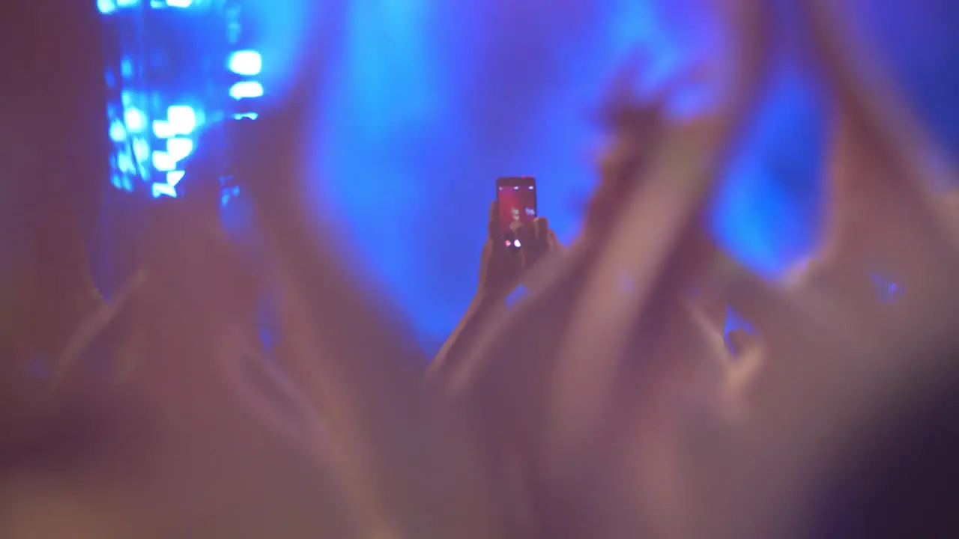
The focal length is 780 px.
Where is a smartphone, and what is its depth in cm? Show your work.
Location: (515, 205)
Endpoints: (509, 248), (519, 177)
Apparent size = √((519 - 509)² + (248 - 177)²) = 72 px
Actual size ≈ 12.5 cm
Depth = focal length × actual size / apparent size = 780 × 12.5 / 72 = 135.4 cm
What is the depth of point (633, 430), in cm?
136.9
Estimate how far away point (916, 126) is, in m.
1.421
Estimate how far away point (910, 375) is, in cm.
139.5
